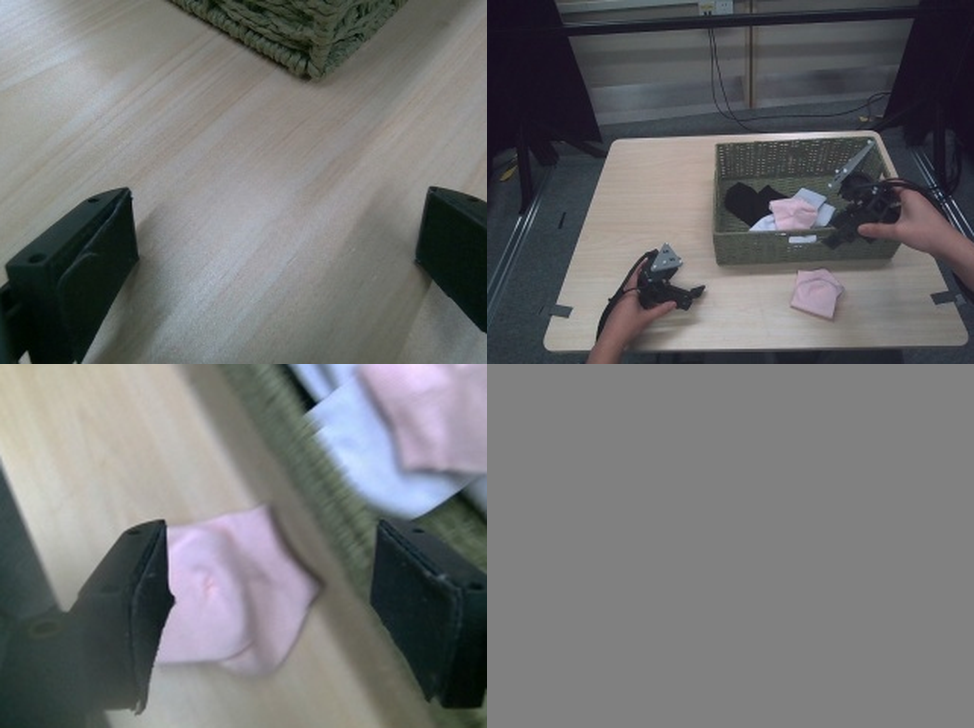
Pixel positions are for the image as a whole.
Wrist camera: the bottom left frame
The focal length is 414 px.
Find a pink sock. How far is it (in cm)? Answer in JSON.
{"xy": [231, 586], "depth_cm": 25.2}
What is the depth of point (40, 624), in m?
0.07
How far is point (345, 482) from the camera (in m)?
0.13
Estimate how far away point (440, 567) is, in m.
0.07
